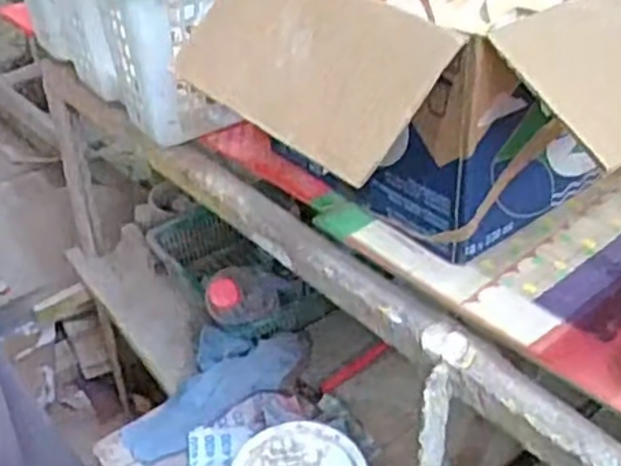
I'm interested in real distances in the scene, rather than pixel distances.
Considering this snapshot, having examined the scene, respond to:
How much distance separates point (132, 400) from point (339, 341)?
467 mm

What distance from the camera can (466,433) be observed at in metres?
0.874

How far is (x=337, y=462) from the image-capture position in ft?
2.417

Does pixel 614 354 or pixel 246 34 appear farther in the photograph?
pixel 246 34

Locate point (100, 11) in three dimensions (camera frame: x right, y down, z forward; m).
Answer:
(-0.191, -0.202, 0.756)

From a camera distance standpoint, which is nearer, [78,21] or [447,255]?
[447,255]

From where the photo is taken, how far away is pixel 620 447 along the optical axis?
51.3 cm

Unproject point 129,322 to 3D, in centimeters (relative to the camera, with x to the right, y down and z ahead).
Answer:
(-23.3, 11.7, 104.9)

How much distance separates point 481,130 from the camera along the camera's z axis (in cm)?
55.7

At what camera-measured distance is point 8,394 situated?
2.767 feet

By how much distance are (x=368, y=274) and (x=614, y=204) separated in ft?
0.737

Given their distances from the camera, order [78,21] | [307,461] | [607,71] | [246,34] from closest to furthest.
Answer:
[607,71]
[246,34]
[307,461]
[78,21]

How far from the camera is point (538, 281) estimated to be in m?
0.607

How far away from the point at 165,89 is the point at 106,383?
28.47 inches

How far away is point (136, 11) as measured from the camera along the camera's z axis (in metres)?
0.696

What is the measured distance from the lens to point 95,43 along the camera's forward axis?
31.62 inches

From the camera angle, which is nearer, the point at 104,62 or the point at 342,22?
the point at 342,22

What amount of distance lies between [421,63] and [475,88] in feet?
0.139

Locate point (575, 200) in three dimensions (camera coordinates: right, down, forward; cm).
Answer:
(23.2, -2.8, 68.8)

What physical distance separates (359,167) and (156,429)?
20.59 inches

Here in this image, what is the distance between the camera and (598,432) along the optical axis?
20.47 inches

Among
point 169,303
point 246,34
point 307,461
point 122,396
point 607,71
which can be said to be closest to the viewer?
point 607,71

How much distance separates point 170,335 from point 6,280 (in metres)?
0.606
